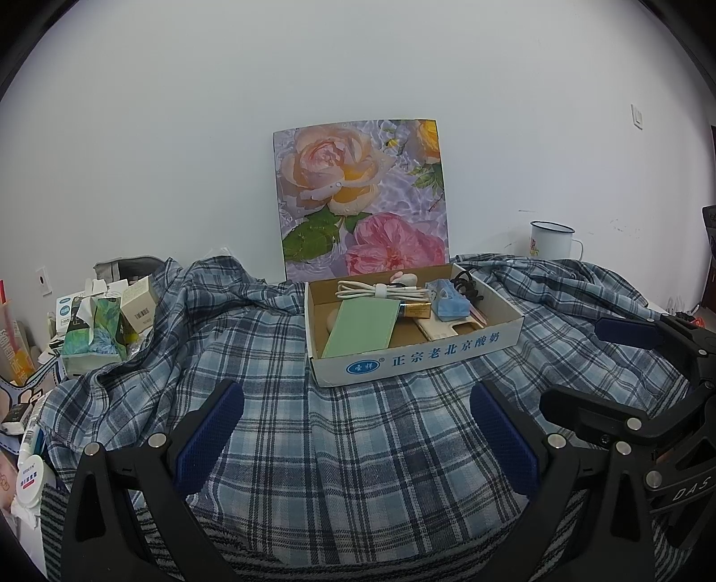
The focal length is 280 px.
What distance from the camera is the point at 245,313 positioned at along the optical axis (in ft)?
1.253

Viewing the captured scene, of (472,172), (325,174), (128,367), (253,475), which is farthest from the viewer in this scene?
(472,172)

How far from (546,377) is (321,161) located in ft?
1.479

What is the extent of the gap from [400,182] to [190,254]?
0.426 m

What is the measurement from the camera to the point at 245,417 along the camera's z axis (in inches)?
8.85

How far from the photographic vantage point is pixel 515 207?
1.730ft

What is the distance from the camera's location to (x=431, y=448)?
0.185 metres

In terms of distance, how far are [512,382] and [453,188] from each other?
40.9 centimetres

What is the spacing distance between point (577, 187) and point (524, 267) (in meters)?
0.416

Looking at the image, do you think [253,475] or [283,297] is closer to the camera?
[253,475]

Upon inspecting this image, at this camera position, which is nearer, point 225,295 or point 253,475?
point 253,475

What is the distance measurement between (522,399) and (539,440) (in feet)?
0.607

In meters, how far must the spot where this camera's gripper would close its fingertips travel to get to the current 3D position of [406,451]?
0.103

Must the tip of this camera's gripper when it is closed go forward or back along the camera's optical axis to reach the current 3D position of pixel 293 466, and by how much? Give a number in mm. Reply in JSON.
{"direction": "forward", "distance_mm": 48}

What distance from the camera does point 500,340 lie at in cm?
27.2

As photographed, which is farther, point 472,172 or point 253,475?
point 472,172

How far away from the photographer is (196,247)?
0.471 metres

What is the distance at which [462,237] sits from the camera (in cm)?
54.2

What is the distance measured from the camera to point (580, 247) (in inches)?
23.08

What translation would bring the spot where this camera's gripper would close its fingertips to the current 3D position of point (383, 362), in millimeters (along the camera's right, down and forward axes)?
(24, 22, 119)

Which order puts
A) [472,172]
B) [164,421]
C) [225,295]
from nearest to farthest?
[164,421], [225,295], [472,172]

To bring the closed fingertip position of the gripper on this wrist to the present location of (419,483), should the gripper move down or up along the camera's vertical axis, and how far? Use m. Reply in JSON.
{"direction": "down", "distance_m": 0.092}

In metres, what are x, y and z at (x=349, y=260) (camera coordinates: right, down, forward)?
(-0.015, -0.070, 0.467)

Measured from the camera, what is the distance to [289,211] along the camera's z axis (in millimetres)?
443

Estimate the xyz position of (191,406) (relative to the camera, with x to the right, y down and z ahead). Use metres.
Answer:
(-0.175, 0.110, 0.234)

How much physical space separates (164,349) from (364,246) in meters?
0.346

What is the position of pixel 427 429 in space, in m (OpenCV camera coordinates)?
(0.057, 0.104, 0.202)
